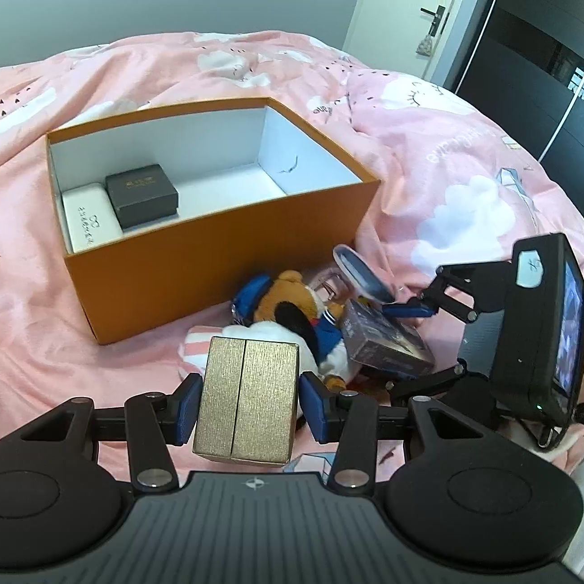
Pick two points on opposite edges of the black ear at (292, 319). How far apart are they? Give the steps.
Real size ≈ 4.5 cm
Edge pixels: (277, 304), (318, 346)
Apparent size = √((318 − 277)² + (346 − 304)²) = 59 px
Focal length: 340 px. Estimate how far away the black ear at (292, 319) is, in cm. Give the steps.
Depth = focal length × real size / apparent size = 340 × 4.5 / 59 = 25.9 cm
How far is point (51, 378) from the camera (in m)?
0.231
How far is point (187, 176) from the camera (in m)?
0.391
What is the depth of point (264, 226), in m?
0.256
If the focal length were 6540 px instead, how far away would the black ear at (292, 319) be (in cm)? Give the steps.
Depth = focal length × real size / apparent size = 6540 × 4.5 / 59 = 498.8 cm
